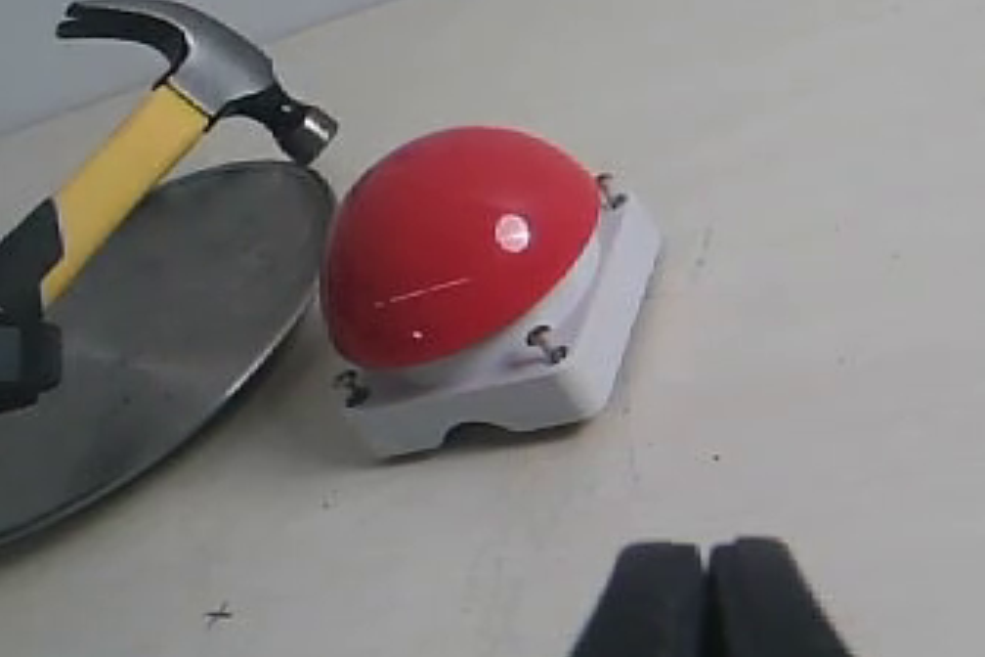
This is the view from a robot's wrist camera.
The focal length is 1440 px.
Relative to the dull metal plate seen at (177, 315), is steering to the left a move away from or toward it? toward
Which way should the dull metal plate seen at (177, 315) slide to reach the farther side edge of the photo, left or right? right
